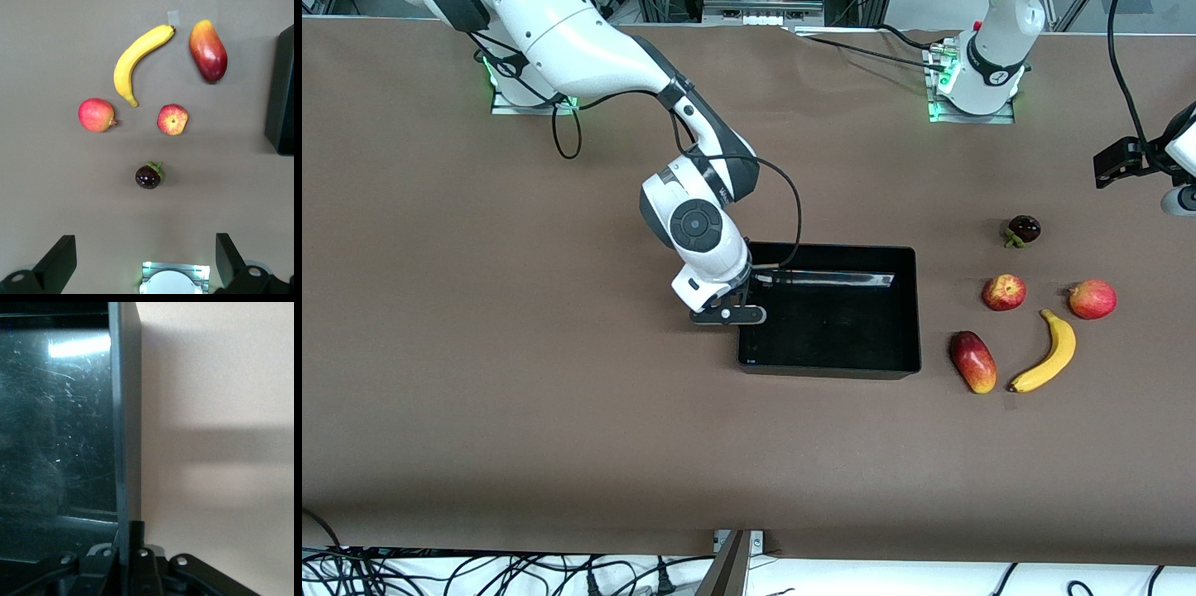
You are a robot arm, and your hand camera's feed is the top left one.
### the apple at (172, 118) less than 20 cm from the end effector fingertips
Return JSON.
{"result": false}

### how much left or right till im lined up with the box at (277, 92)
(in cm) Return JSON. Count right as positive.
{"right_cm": 23.6}

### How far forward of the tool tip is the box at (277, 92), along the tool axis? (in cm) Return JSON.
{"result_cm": 31.3}

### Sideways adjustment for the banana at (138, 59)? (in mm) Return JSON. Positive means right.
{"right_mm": -42}

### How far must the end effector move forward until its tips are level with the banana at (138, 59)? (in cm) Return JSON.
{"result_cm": 35.9}

